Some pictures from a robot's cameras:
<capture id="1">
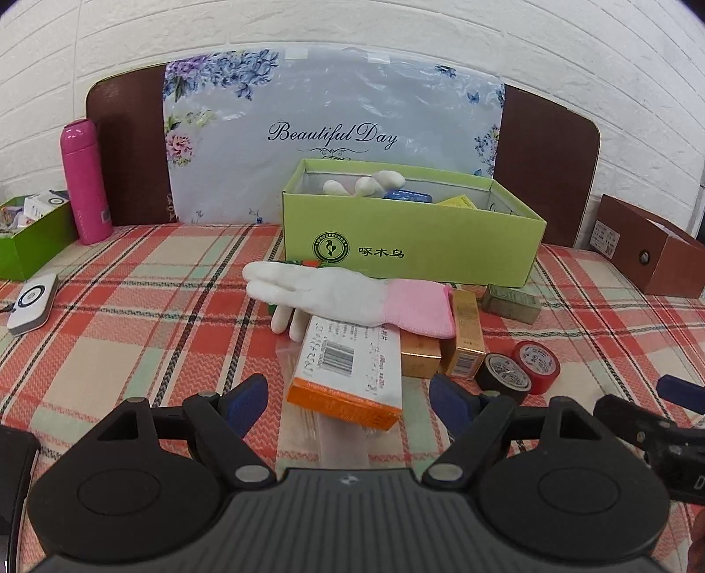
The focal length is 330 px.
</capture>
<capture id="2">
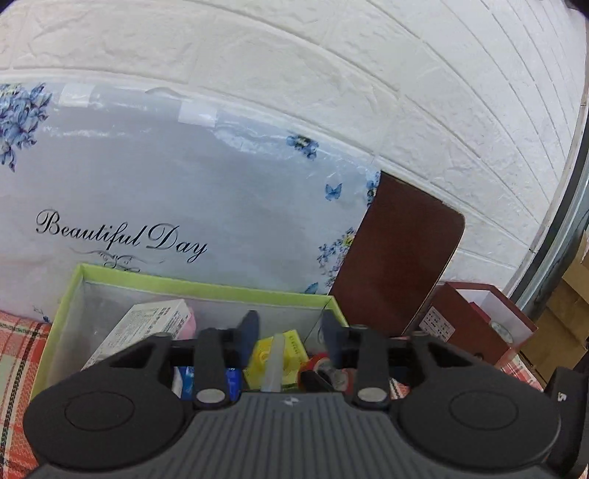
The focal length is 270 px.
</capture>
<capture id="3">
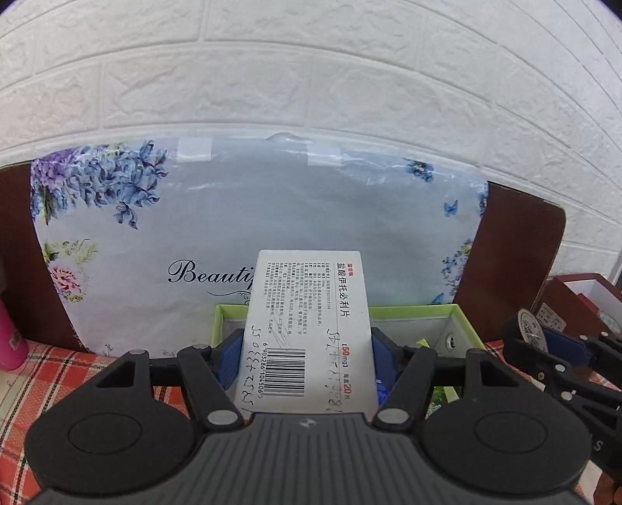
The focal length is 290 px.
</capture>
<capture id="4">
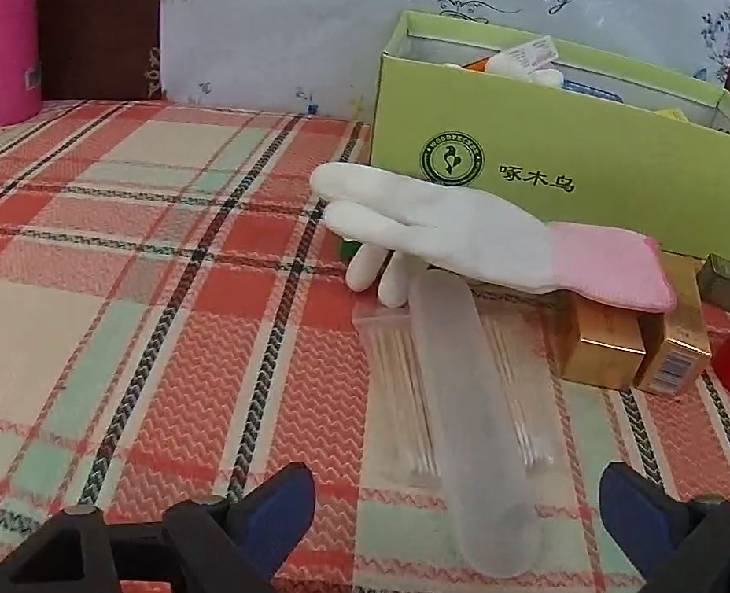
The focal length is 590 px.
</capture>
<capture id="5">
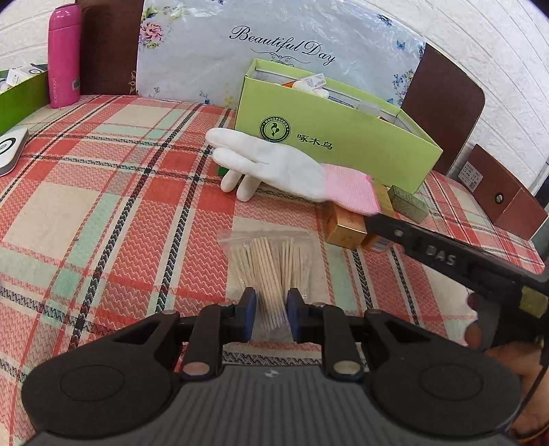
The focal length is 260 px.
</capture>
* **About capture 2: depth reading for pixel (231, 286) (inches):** 10.8
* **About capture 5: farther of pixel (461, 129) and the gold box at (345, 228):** pixel (461, 129)
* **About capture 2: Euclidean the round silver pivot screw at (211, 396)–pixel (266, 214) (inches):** 7.9
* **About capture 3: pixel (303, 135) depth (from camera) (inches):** 9.3
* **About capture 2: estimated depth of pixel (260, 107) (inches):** 8.5
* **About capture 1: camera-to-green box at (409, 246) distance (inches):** 12.8
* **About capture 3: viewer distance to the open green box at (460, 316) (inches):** 12.1
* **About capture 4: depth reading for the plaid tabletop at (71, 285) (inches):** 10.2
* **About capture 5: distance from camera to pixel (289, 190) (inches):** 8.0
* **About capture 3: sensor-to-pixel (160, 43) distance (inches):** 6.8
